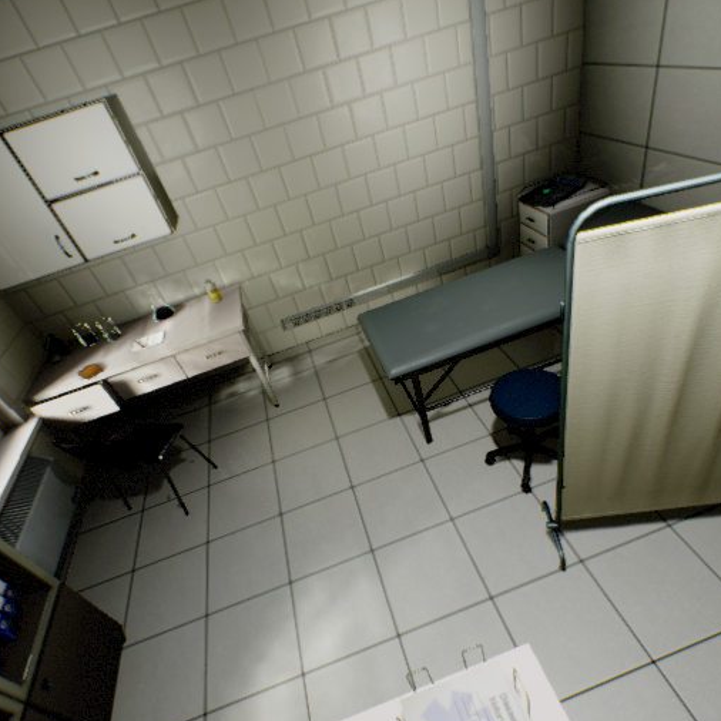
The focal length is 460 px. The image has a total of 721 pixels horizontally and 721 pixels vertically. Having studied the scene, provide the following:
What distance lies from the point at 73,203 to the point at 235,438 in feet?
6.31

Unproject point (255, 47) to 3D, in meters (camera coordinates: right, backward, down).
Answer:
(-0.68, -3.18, -2.03)

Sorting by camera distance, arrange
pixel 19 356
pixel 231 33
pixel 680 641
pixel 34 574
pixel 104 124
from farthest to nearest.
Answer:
pixel 19 356
pixel 231 33
pixel 104 124
pixel 34 574
pixel 680 641

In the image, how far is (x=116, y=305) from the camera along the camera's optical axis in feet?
12.5

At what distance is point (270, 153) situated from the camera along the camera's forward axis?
11.5ft

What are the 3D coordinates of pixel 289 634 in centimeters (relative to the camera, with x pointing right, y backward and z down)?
(-37, -230, 145)

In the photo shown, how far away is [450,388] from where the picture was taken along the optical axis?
351 centimetres

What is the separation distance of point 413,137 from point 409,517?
2.87 meters

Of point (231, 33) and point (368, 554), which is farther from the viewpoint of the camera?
point (231, 33)

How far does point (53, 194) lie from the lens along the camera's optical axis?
295cm

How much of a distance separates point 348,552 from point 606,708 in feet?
4.65

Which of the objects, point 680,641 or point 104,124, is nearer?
point 680,641

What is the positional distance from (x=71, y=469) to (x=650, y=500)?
3.90m

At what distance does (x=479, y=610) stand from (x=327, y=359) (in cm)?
260

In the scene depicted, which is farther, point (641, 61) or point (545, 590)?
point (641, 61)

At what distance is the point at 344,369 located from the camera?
13.3 feet

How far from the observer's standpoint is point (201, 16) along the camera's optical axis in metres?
3.04

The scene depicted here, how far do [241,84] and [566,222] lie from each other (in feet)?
8.44

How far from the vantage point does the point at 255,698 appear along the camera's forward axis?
6.88 feet

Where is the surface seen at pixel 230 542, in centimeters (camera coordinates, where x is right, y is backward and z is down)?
(-84, -288, 118)

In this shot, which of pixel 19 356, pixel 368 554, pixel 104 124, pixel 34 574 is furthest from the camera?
pixel 19 356

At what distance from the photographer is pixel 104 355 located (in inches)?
138

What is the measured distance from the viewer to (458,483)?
2.79 metres
